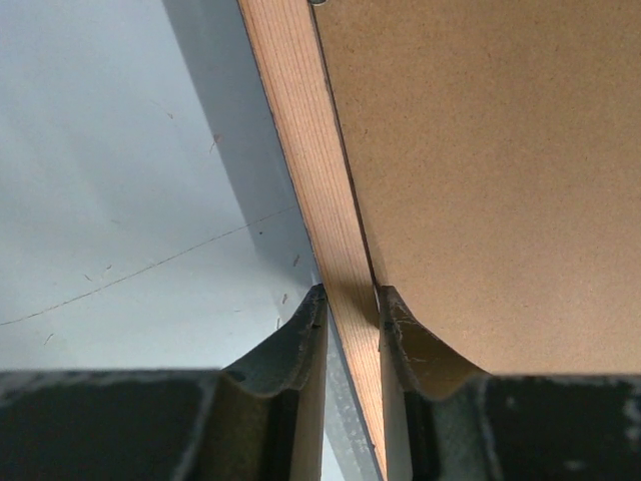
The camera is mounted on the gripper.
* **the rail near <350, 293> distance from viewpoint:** 144 mm
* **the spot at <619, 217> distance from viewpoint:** 157 mm
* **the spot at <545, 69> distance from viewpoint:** 128 mm
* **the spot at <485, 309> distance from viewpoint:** 167 mm
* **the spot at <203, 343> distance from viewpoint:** 158 mm
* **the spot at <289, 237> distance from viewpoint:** 146 mm
